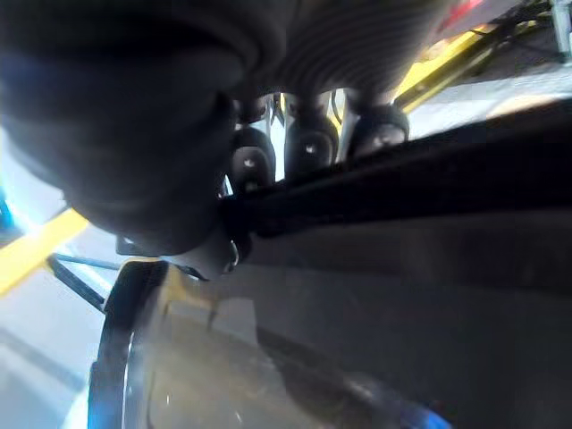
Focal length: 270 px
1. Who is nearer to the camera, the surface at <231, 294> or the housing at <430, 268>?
The housing at <430, 268>
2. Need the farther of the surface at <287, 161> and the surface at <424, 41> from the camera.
The surface at <287, 161>
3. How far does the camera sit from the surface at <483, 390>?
0.068 m
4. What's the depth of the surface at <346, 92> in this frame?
0.088 m
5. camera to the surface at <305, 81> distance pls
0.072 m
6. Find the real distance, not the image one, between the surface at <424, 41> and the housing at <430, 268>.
0.060 m
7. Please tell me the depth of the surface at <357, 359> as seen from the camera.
0.090 m
